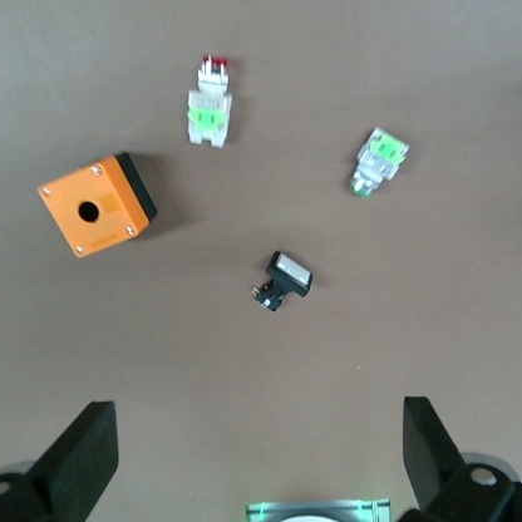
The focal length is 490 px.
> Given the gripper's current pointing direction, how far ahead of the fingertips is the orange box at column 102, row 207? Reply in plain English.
The approach-axis offset between the TCP and the orange box at column 102, row 207 is 30.2 centimetres.
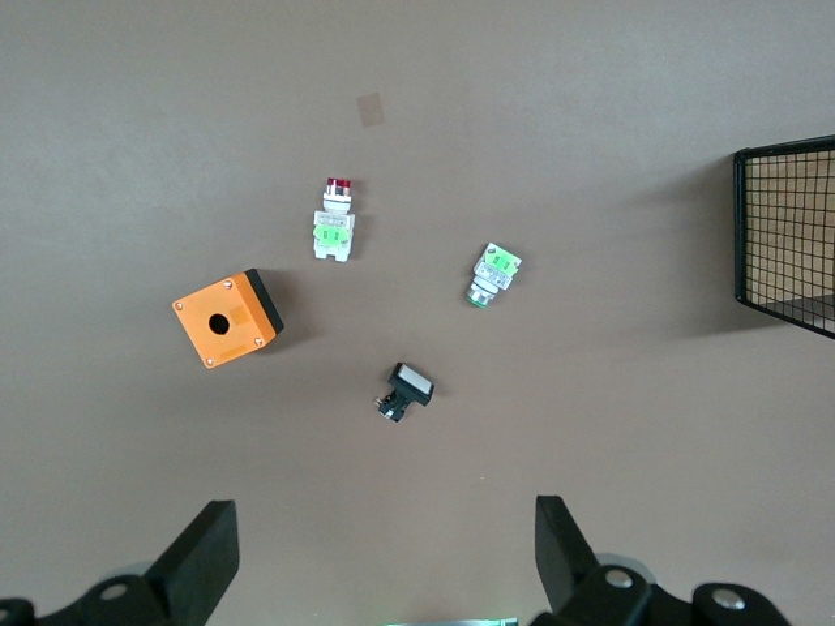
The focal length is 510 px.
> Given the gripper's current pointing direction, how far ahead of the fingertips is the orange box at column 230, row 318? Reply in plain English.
The approach-axis offset between the TCP and the orange box at column 230, row 318 is 34.4 centimetres.
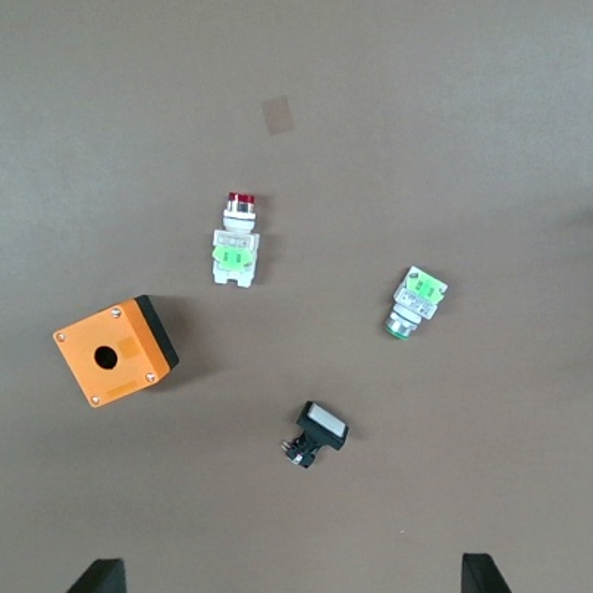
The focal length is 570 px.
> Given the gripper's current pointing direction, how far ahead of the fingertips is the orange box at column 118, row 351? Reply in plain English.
The approach-axis offset between the TCP and the orange box at column 118, row 351 is 34.2 centimetres.
